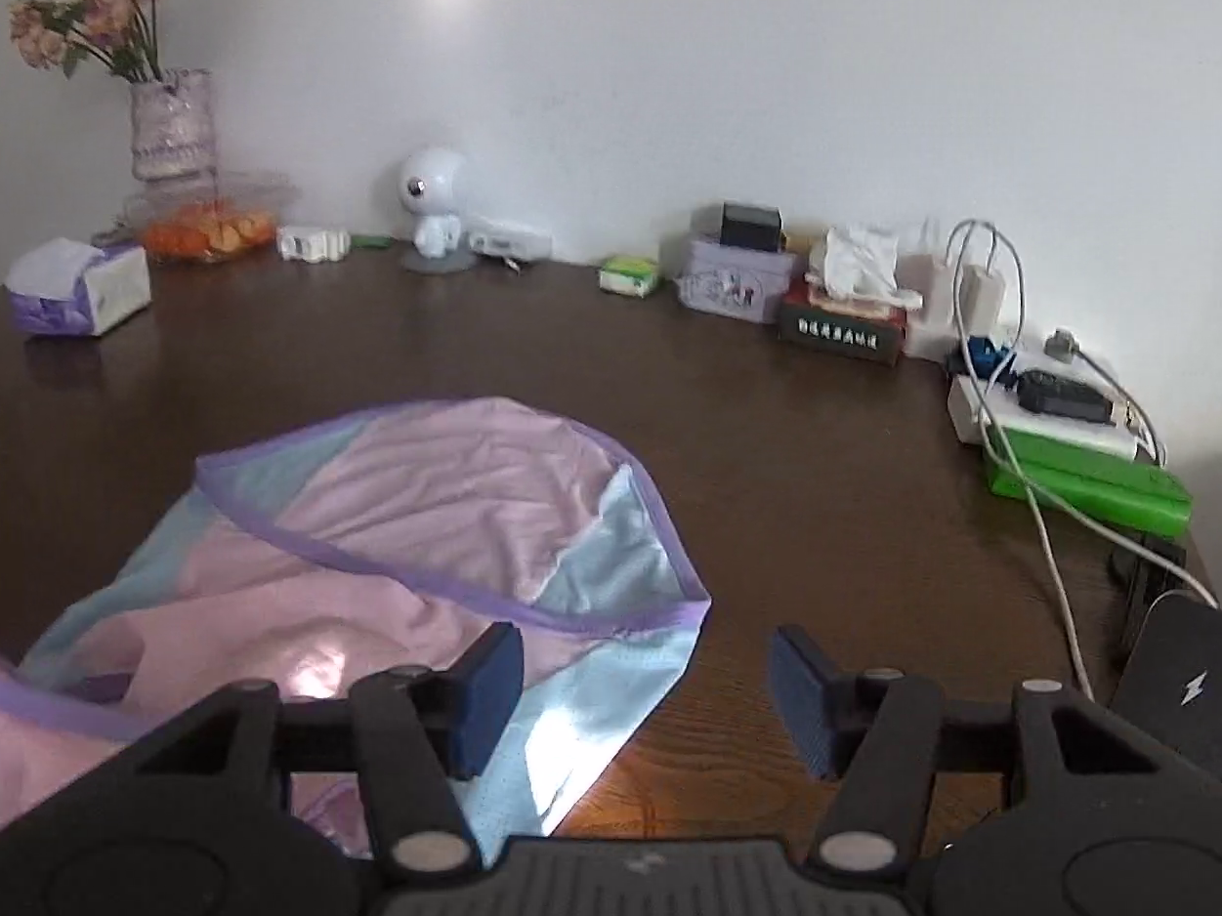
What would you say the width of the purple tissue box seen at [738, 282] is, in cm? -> approximately 6 cm
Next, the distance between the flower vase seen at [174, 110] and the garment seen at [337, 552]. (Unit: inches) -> approximately 33 in
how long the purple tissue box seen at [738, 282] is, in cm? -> approximately 10 cm
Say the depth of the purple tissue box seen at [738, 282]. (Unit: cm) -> approximately 64 cm
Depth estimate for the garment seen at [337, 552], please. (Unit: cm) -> approximately 34 cm
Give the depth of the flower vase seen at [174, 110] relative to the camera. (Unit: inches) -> approximately 30 in
